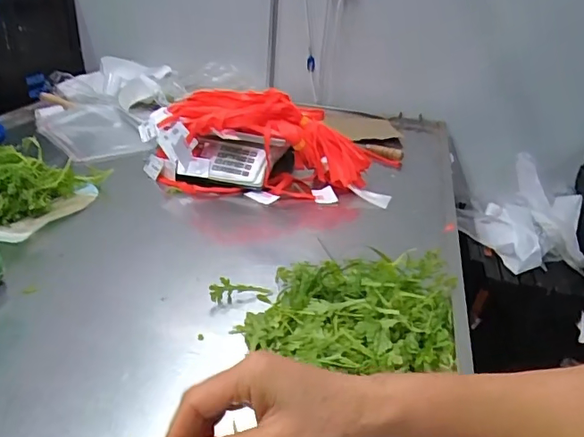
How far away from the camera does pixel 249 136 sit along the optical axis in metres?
0.943

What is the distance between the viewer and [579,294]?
1.154m

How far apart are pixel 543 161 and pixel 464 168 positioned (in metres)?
0.233

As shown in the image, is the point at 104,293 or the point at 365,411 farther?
the point at 104,293

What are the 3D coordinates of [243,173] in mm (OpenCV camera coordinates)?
(-92, -86, 960)

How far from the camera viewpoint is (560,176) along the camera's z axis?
143.7 centimetres

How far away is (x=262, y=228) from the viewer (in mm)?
986

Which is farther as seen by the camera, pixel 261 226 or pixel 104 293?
pixel 261 226

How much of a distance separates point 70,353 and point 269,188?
1.616 ft

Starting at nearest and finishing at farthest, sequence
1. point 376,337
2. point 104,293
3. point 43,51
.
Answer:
point 376,337, point 104,293, point 43,51

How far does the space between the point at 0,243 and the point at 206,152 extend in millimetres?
386

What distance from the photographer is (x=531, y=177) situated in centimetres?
142.4

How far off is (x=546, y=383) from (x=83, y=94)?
121.8 centimetres

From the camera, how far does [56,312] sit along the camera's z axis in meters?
0.620

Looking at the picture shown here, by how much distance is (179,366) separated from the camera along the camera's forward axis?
1.898 ft

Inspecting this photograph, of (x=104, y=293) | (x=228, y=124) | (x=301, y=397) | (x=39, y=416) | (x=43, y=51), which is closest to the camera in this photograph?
(x=301, y=397)

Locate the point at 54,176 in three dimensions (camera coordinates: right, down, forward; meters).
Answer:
(-0.401, -0.072, 0.853)

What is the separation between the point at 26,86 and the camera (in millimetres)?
1264

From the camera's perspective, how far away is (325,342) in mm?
586

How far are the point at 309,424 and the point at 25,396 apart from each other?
1.231ft

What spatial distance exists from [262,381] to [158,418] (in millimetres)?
280

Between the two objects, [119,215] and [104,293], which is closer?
[104,293]

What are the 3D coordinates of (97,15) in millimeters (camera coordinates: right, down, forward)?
(-544, -569, 1416)
